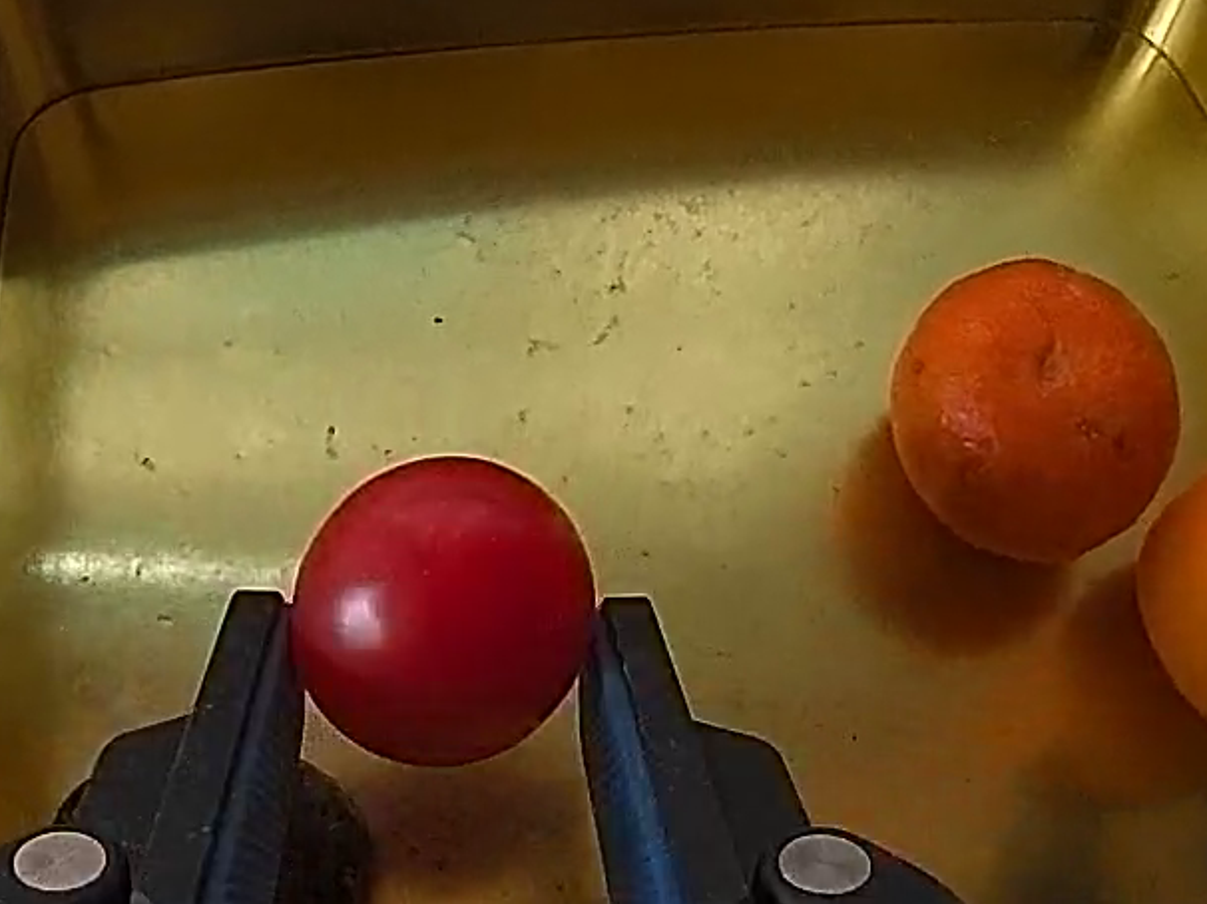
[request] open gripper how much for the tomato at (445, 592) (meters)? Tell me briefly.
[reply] The tomato at (445, 592) measures 0.03 m across.
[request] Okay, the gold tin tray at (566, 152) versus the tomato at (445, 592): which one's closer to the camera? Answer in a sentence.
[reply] Of the gold tin tray at (566, 152) and the tomato at (445, 592), the one in front from the camera's view is the tomato.
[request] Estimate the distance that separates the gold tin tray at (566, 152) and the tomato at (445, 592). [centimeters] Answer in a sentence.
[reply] The gold tin tray at (566, 152) and the tomato at (445, 592) are 12 cm apart.
